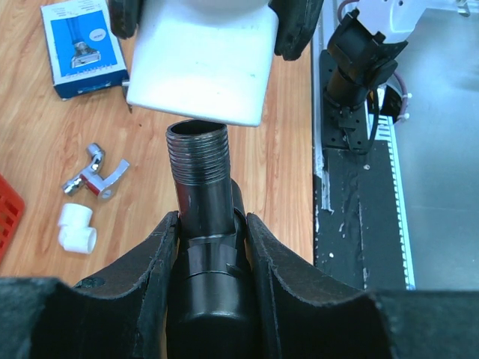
| the blue box depth value | 0.517 meters |
| the white elbow fitting at pixel 76,235 range from camera | 0.401 meters |
| max dimension of the white elbow fitting at pixel 76,235 | 0.060 meters |
| the white elbow fitting at pixel 76,235 grip opening | 0.042 meters |
